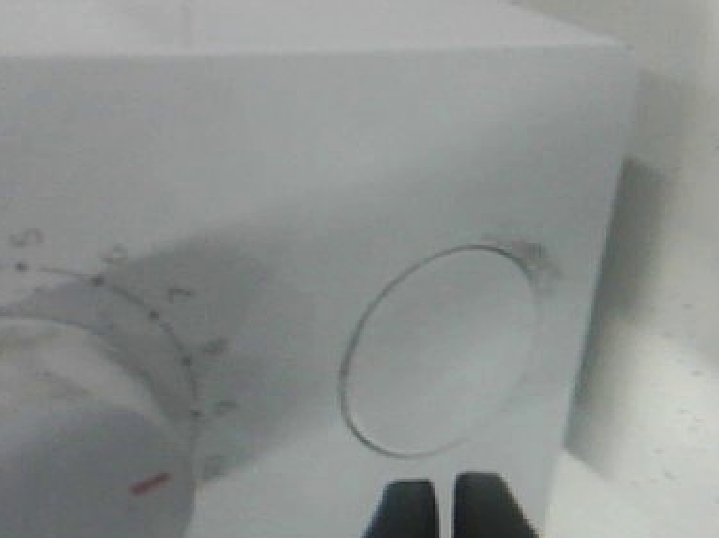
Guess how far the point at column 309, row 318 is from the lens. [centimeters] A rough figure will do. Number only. 12
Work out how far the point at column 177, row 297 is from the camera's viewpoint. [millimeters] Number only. 112
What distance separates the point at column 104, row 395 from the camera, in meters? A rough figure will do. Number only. 0.10
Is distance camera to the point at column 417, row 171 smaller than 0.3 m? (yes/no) yes
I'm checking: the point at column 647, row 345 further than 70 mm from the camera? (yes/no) yes
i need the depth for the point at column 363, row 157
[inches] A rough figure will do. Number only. 5
